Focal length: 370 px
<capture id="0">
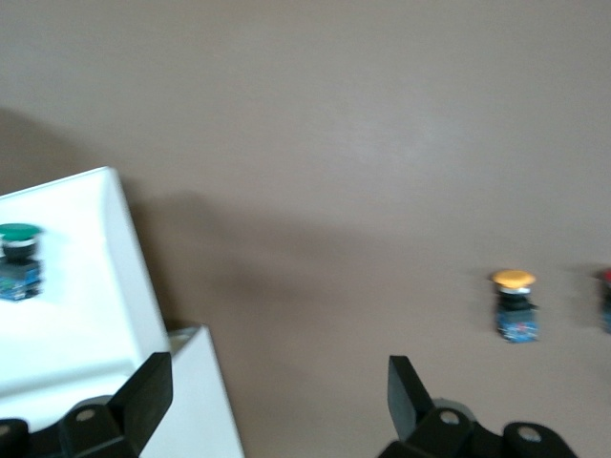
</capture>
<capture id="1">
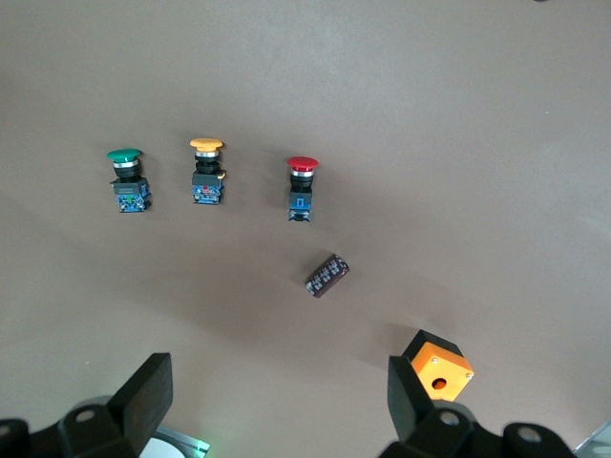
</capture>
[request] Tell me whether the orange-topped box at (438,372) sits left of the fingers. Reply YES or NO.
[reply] NO
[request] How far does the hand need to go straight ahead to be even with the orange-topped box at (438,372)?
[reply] Approx. 33.6 centimeters
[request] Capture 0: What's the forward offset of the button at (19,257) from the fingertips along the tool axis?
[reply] Approx. 23.5 centimeters
